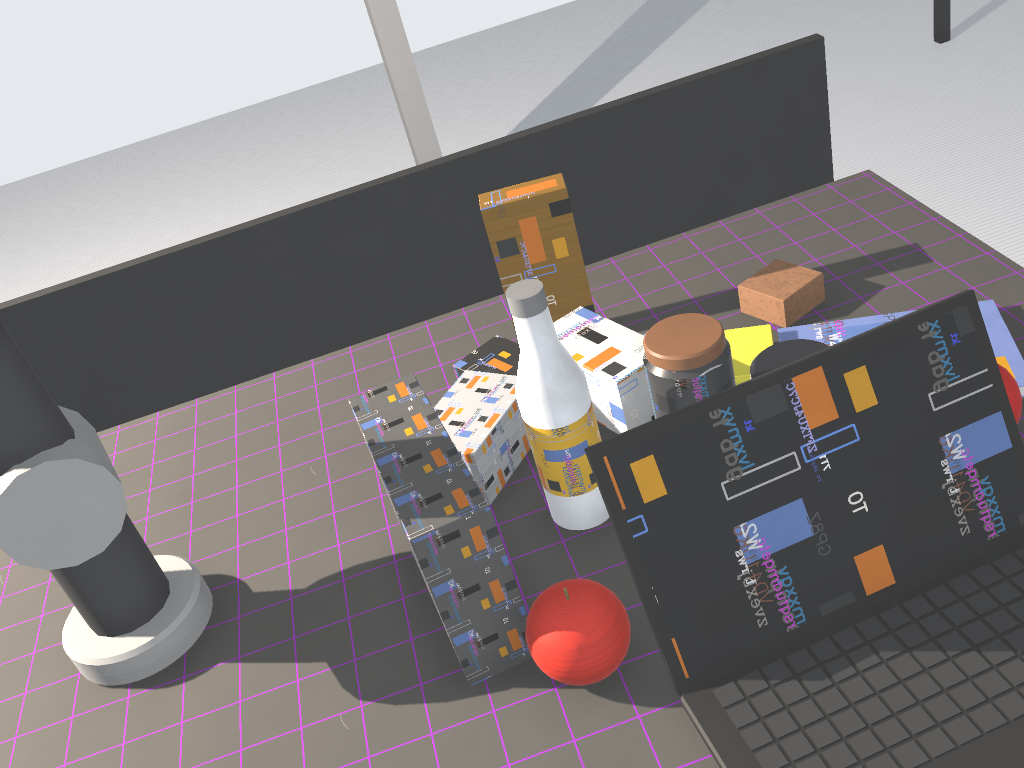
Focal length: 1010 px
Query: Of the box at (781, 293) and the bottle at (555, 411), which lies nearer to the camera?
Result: The bottle is nearer.
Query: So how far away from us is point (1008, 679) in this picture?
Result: Point (1008, 679) sits about 66.2 cm away.
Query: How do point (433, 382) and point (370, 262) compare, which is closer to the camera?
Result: Closer: point (433, 382)
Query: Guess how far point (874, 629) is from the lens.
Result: I'd say 71.7 cm.
